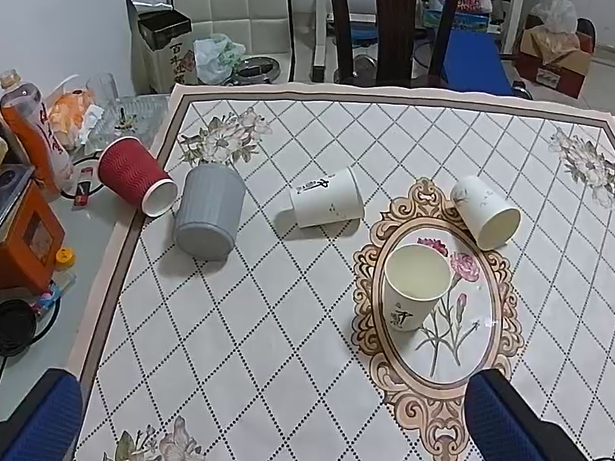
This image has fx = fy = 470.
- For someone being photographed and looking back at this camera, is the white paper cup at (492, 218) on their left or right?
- left
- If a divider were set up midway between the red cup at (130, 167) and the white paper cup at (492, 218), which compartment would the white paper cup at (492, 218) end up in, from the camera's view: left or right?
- right
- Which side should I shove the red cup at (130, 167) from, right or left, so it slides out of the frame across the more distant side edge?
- left
